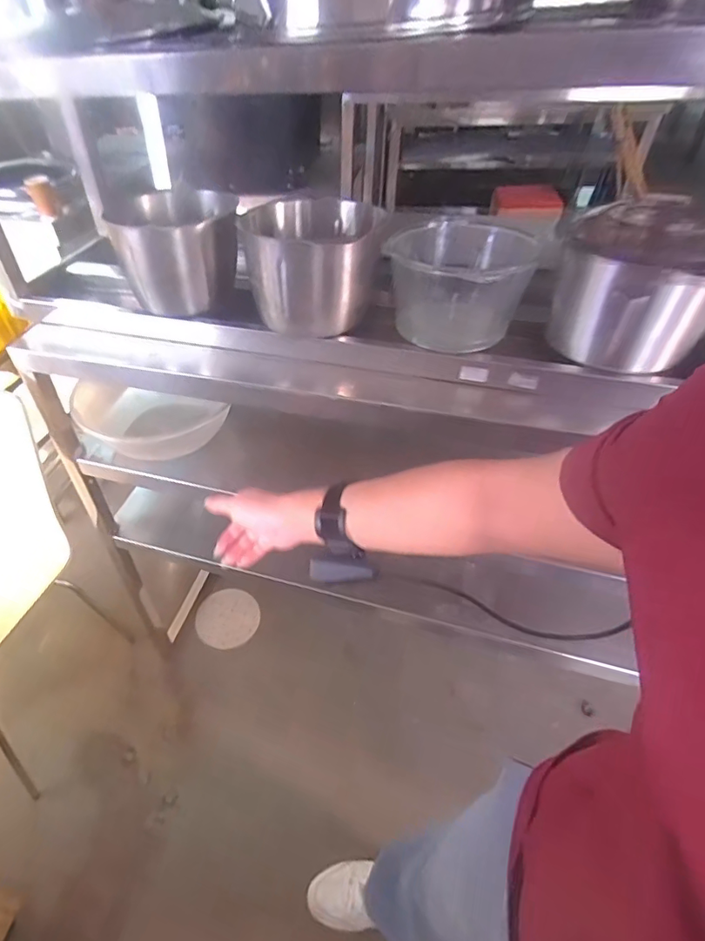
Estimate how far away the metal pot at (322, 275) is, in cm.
69.3
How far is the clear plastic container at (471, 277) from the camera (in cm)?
67.3
